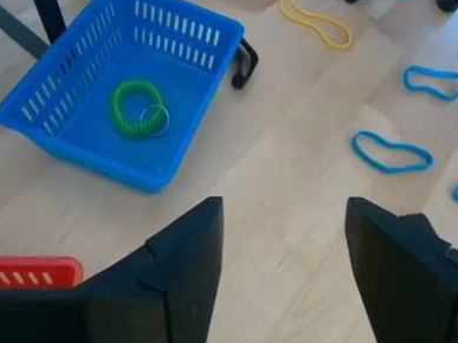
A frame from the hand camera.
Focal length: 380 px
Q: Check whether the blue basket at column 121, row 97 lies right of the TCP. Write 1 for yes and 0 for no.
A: 0
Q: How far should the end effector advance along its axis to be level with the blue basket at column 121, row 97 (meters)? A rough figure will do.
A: Estimated 0.20 meters.
